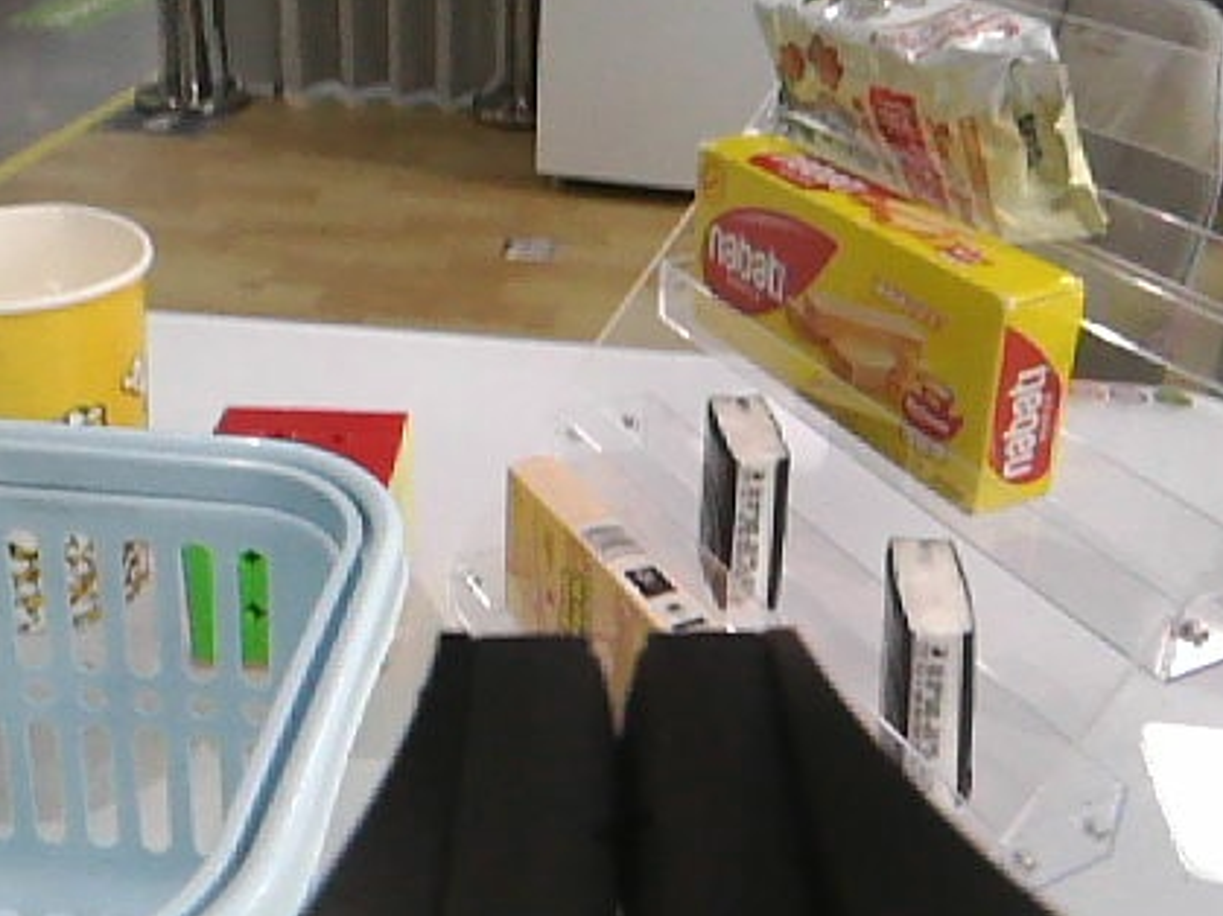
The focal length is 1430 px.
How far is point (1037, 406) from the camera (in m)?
0.511
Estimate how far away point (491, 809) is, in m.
0.092
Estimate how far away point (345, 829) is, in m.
0.569
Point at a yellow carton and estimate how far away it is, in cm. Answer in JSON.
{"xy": [871, 290], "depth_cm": 54.4}
